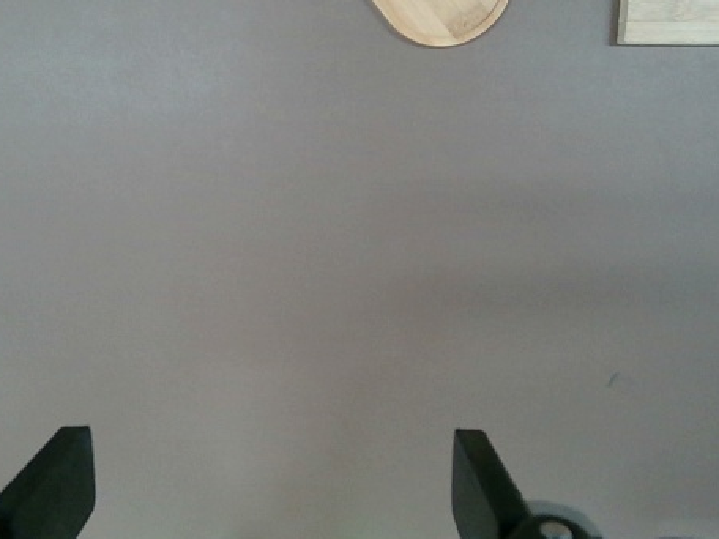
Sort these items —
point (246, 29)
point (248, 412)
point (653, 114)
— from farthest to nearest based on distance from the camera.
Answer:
1. point (248, 412)
2. point (653, 114)
3. point (246, 29)

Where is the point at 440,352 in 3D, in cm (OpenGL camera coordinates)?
(8.8, -9.1, -69.1)

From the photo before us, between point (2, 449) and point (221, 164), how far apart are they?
1.403 ft

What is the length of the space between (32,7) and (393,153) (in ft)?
1.313

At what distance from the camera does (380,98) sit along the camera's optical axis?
623mm

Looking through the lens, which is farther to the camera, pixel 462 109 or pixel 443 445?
pixel 443 445

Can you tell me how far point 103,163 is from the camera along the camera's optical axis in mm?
623

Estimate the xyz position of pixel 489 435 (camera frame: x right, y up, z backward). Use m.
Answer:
(0.146, -0.188, -0.718)

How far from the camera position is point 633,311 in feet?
2.267

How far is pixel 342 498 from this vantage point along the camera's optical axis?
729 mm

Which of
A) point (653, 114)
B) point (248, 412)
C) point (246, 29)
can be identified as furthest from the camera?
point (248, 412)

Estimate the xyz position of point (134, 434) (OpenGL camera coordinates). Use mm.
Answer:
(-260, -190, -697)

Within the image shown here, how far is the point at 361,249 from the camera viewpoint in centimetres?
65.9

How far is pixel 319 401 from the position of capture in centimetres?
69.8

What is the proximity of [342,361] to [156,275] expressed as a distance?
0.226 meters

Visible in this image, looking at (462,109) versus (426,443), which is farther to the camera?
(426,443)

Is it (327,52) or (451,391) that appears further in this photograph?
(451,391)

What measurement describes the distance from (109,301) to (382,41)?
40.4 centimetres

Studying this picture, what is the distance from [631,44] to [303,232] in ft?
1.258

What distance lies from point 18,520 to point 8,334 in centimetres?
64.1

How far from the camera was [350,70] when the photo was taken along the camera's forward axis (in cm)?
61.4

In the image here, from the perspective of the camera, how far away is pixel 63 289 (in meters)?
0.653

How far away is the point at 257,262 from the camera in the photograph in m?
0.657
